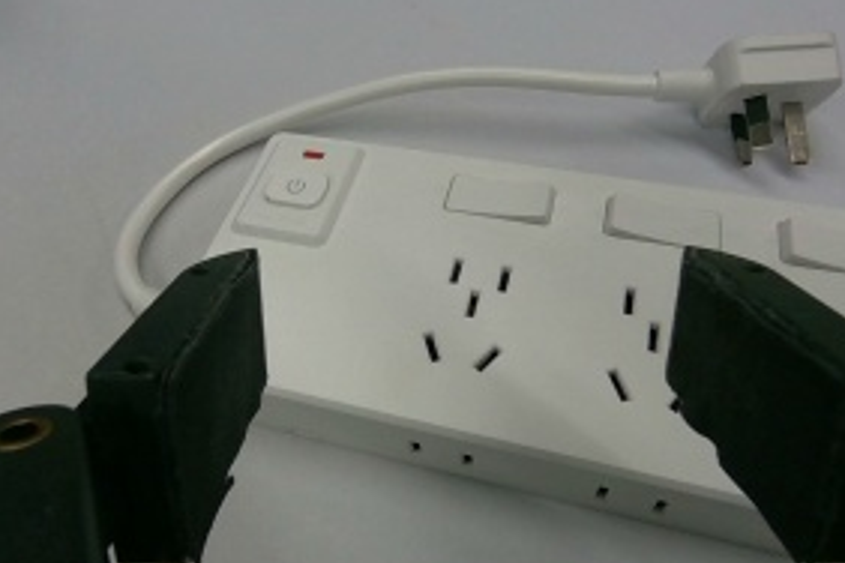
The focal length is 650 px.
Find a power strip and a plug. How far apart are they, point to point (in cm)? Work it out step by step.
Power strip: at (471, 277), depth ≈ 17.0 cm
Plug: at (768, 76), depth ≈ 19.8 cm
Gap in the image plane ≈ 11.1 cm
Depth gap = 19.8 - 17.0 = 2.8 cm
Straight-line distance = √(gap in the image plane² + depth gap²) = √(11.1² + 2.8²) = 11.4 cm
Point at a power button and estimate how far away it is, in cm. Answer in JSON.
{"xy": [295, 190], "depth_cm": 19.0}
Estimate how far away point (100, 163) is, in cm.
24.6
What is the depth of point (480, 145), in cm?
23.4
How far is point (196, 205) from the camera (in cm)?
22.7
